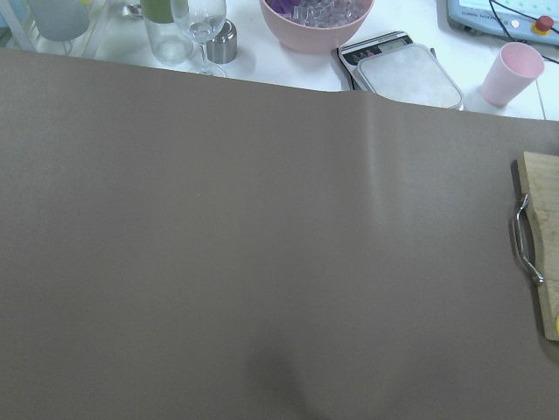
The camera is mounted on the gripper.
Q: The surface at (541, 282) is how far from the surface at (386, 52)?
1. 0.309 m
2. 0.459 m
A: 2. 0.459 m
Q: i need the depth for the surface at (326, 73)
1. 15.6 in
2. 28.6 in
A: 2. 28.6 in
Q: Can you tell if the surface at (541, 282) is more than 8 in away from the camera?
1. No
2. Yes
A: 2. Yes
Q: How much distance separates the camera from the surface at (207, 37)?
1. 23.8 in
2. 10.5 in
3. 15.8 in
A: 1. 23.8 in
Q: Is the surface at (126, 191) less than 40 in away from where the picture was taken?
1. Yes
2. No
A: 1. Yes
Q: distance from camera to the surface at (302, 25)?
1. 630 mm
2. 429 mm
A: 1. 630 mm
